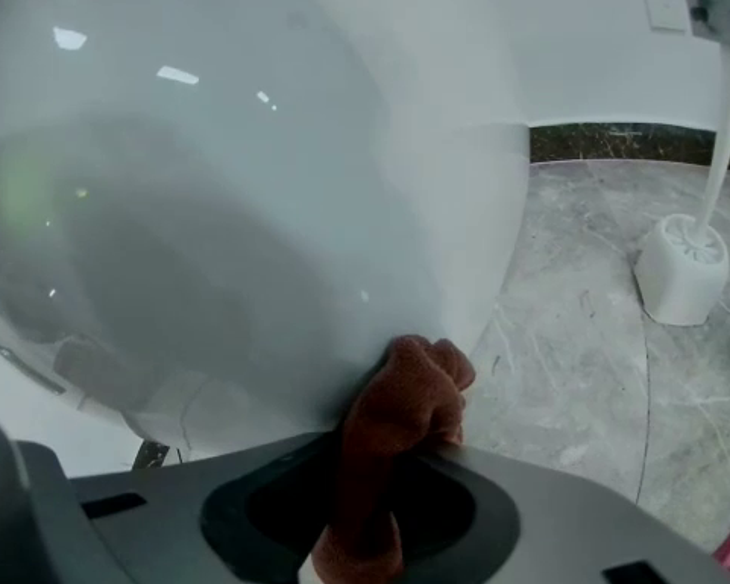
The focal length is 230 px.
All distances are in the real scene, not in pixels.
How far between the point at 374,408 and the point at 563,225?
460mm

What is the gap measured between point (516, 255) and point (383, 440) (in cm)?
38.6

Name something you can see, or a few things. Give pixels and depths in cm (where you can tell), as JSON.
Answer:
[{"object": "white brush holder", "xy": [685, 270]}, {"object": "rust-brown terry cloth", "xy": [399, 398], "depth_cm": 8.3}]

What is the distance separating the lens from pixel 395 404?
83 millimetres

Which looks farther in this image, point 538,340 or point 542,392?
point 538,340

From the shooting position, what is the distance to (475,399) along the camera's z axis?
24.6 centimetres

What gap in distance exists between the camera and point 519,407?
0.698 feet

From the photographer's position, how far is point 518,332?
269 millimetres

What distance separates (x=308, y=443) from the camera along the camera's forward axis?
0.08 meters

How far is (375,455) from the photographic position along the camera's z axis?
0.08 metres

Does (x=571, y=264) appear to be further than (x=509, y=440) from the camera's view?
Yes

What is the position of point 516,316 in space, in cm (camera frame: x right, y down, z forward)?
(21.2, 3.0, 28.4)

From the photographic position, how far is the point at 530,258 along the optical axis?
12.89 inches

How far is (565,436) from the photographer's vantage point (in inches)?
6.53

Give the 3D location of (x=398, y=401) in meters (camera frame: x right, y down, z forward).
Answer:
(0.013, 0.043, 0.083)

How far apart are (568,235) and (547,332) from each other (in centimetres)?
19.7

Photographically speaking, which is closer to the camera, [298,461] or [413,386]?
[298,461]

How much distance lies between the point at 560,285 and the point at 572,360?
115mm
